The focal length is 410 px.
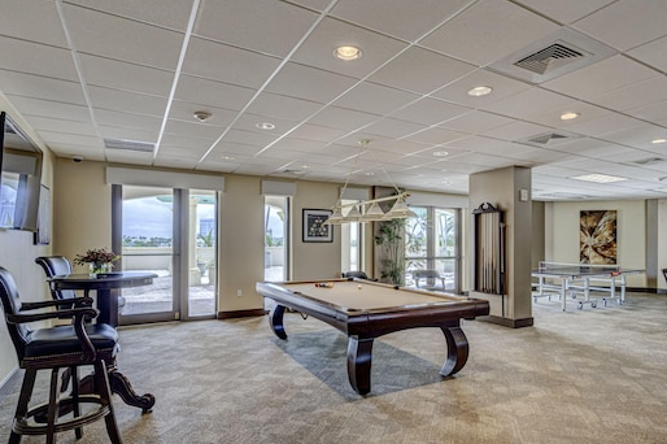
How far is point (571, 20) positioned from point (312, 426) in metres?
3.04

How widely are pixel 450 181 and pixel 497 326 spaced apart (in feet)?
9.87

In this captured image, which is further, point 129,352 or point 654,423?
point 129,352

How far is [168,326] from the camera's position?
21.3ft

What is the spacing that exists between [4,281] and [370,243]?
21.4 ft

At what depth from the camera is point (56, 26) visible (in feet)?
8.27

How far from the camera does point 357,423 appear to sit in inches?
115

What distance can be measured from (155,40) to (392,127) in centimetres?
246

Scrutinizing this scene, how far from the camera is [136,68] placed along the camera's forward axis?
307 centimetres

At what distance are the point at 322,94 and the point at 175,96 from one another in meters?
1.24

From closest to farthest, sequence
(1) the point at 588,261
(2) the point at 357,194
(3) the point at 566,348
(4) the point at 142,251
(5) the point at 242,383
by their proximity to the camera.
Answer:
(5) the point at 242,383, (3) the point at 566,348, (4) the point at 142,251, (2) the point at 357,194, (1) the point at 588,261

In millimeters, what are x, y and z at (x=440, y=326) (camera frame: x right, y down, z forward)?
(1005, 977, 3753)

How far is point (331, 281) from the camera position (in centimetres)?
627

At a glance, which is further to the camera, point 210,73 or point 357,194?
point 357,194

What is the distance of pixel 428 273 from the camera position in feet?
28.7

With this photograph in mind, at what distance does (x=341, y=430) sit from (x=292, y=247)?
5.10 meters

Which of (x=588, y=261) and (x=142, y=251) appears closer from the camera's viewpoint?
(x=142, y=251)

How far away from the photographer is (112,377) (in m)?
3.23

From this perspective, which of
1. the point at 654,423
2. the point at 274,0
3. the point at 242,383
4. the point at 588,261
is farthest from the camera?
the point at 588,261

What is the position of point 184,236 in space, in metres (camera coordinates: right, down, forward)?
(-2.44, 0.26, 7.05)

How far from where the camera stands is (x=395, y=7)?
2189 millimetres

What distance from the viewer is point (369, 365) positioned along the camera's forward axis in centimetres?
342

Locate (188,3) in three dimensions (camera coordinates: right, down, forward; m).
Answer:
(-0.73, -1.11, 2.23)
